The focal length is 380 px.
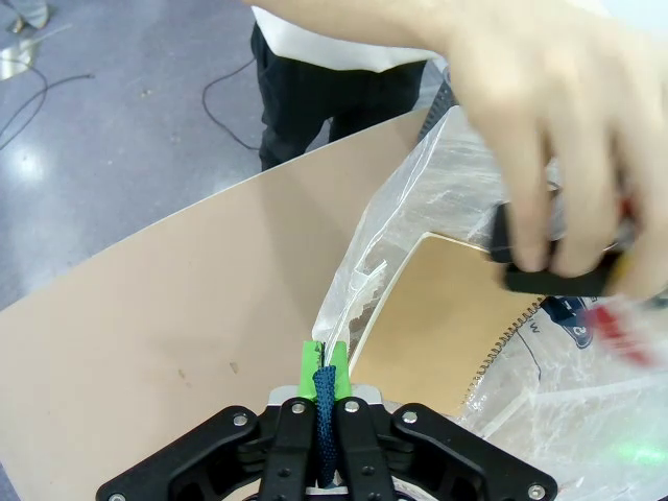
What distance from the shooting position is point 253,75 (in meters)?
1.527

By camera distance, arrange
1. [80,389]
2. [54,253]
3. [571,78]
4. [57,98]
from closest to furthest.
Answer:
1. [571,78]
2. [80,389]
3. [54,253]
4. [57,98]

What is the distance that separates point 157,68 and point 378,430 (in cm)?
184.9

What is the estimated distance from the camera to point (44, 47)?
1.445 m

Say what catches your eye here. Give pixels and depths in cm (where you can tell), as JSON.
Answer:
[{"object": "tan notebook", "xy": [438, 325]}, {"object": "blue strap", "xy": [326, 412], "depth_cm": 11.6}]

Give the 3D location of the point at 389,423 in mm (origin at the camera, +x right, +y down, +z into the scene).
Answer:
(18, 48, 102)

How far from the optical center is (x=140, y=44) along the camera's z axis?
1.508m

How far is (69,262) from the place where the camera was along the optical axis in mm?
1220

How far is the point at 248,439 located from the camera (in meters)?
0.094

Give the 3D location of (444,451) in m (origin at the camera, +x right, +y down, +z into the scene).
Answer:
(0.030, 0.049, 0.085)

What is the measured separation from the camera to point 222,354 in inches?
15.40

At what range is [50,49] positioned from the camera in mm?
1446

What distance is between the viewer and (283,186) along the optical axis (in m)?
0.451

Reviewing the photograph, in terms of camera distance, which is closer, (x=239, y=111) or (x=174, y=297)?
(x=174, y=297)

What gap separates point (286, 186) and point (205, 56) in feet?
4.804

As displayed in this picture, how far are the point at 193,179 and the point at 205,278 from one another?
1073 mm

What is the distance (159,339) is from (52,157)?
4.824 feet

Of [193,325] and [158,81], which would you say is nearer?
[193,325]
